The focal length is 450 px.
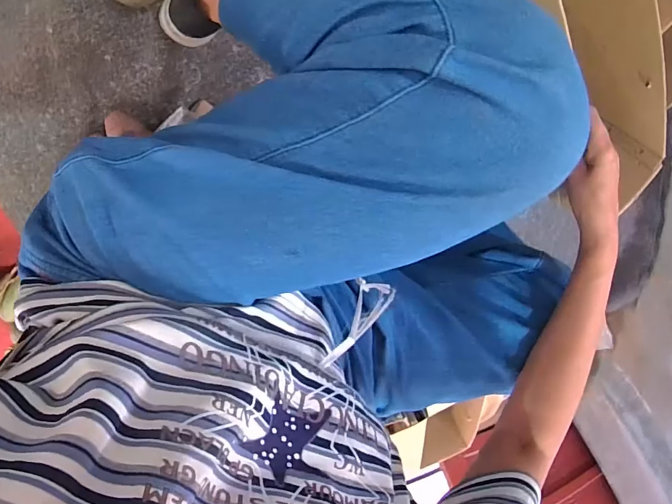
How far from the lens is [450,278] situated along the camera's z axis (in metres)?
0.47

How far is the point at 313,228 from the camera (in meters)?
0.23

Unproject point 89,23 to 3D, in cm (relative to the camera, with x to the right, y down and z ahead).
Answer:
(-30.7, -29.6, 45.5)

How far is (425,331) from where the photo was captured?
0.45m

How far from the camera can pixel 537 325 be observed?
0.44 m

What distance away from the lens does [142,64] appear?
0.52 m

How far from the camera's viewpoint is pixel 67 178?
295mm

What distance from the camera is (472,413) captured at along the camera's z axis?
1.03m

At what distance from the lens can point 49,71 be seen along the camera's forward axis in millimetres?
470

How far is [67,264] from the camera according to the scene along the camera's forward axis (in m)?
0.29
